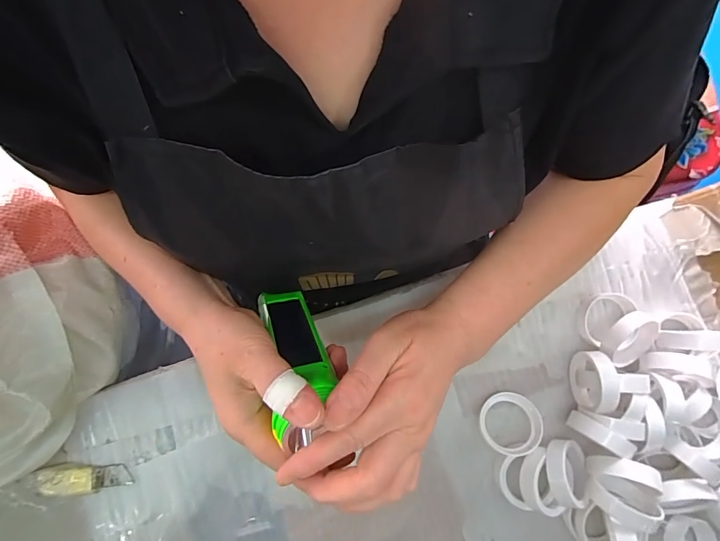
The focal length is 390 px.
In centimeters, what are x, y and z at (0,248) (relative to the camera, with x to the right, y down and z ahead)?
(-27.1, -1.6, 29.5)

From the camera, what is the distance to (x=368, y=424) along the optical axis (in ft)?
0.739

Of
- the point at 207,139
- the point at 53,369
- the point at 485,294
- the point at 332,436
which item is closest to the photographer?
the point at 207,139

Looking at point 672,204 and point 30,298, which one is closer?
point 30,298

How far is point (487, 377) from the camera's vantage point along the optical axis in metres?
0.377

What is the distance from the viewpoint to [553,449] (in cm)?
33.5

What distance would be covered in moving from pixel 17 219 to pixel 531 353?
0.463 metres

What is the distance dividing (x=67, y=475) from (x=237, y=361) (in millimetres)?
248

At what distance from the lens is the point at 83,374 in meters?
0.349

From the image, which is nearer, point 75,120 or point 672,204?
point 75,120

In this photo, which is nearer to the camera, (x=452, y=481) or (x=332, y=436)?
(x=332, y=436)

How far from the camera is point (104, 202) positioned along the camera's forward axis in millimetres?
316

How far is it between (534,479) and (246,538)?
0.256 meters

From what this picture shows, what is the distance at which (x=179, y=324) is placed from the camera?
0.280 meters

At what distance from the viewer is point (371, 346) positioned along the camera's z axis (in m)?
0.244

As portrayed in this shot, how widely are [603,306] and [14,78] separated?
0.454 metres

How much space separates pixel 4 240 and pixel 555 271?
0.422m

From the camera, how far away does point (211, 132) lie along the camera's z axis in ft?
0.633

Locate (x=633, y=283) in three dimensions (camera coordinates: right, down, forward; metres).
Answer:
(0.264, 0.013, 0.379)

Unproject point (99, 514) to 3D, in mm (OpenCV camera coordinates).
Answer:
(-229, 215, 344)

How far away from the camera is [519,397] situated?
1.184 ft

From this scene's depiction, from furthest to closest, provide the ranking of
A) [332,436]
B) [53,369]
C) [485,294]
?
[53,369] > [485,294] > [332,436]

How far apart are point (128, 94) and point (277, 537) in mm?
360
